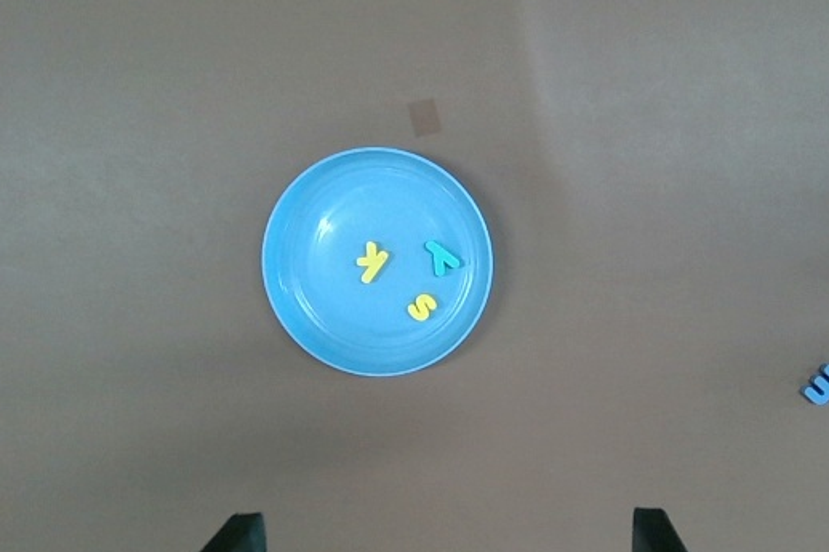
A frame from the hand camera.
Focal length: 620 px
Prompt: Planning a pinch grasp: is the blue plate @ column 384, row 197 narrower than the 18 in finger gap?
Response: yes

